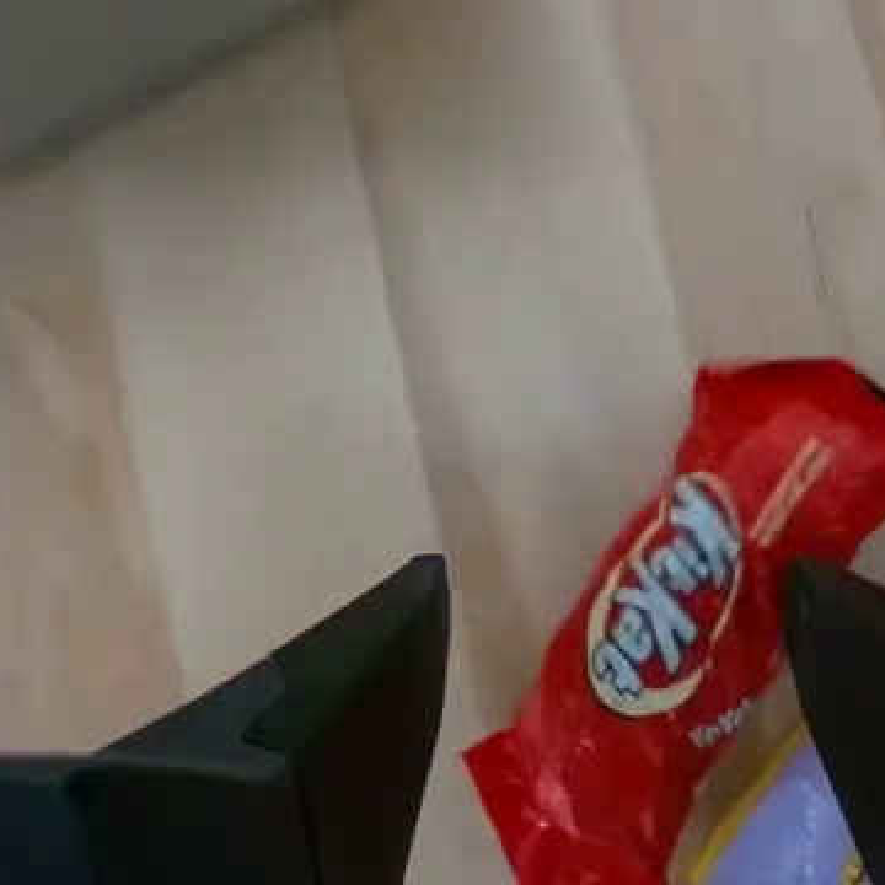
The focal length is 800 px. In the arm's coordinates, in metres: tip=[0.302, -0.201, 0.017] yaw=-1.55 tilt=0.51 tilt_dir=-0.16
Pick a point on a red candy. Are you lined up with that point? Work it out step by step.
Red candy: at (701, 613)
Spot straight below the gripper: (616, 587)
Offset right in the picture ≈ 0.011 m
Offset up in the picture ≈ -0.003 m
Picture right, in the arm's axes = (cos(yaw), sin(yaw)) = (cos(-1.55), sin(-1.55)) = (0.021, -1.000)
Picture up, in the arm's axes = (-sin(yaw), cos(yaw)) = (1.000, 0.021)
Move = offset right · picture right + offset up · picture up = 0.011 · (0.021, -1.000) + (-0.003) · (1.000, 0.021) = (-0.003, -0.011) m
Target = tip + move = (0.302, -0.201) + (-0.003, -0.011) = (0.299, -0.212) m
Distance to move = √((-0.003)² + (-0.011)²) = 0.011 m
Lined up (within 0.02 m)? 0.011 < 0.02, so yes
